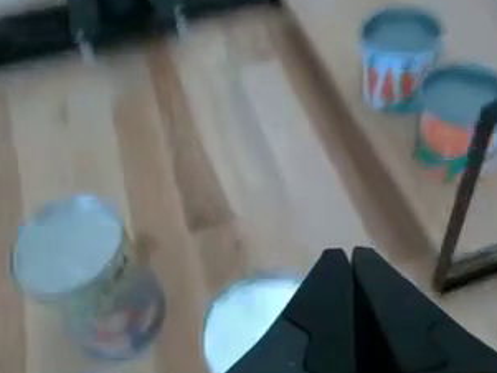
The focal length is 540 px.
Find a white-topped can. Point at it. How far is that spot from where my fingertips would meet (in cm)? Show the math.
Where the fingertips would meet: pixel (341, 275), depth ≈ 10.9 cm
White-topped can: pixel (78, 273), depth ≈ 30.4 cm
Forward = object depth − fingertip depth = 30.4 − 10.9 = 19.5 cm
Right of the fingertips ≈ -13.0 cm
Down from the fingertips ≈ 3.2 cm
Straight-line distance = √(forward² + right² + down²) = √(19.5² + (-13.0)² + 3.2²) = 23.7 cm
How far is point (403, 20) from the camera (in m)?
0.421
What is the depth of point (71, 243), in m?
0.316
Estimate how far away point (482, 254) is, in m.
0.353
